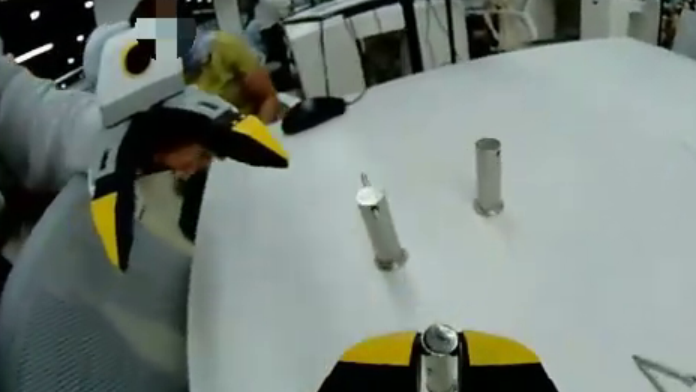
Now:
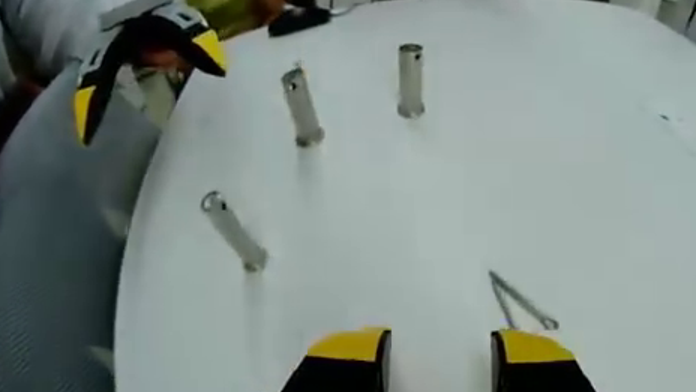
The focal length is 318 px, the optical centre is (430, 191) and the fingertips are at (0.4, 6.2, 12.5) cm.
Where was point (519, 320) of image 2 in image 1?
[668, 388]
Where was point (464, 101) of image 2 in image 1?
[531, 184]
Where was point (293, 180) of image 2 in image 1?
[390, 312]
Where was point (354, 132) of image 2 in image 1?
[437, 243]
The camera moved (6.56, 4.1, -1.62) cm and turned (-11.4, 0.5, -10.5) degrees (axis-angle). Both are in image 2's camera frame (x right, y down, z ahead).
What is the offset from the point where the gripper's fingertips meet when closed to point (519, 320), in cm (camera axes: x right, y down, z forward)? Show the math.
Match in image 1: (668, 388)
Lens distortion: too large to triangulate
Estimated depth ≈ 16.2 cm
Right of the camera ≈ 5.0 cm
Down from the camera ≈ 7.2 cm
Offset = (right, down, depth) - fingertips = (5.0, 7.2, 16.2) - (0.4, 6.2, 12.5) = (4.6, 1.0, 3.7) cm
Would the fingertips close on that exact spot? no
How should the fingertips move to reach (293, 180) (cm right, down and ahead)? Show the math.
Match in image 1: (390, 312)
Lens distortion: too large to triangulate
Estimated depth ≈ 22.8 cm
Right of the camera ≈ -10.5 cm
Down from the camera ≈ -0.8 cm
Offset = (right, down, depth) - fingertips = (-10.5, -0.8, 22.8) - (0.4, 6.2, 12.5) = (-10.9, -7.0, 10.3) cm
Would the fingertips close on that exact spot? no
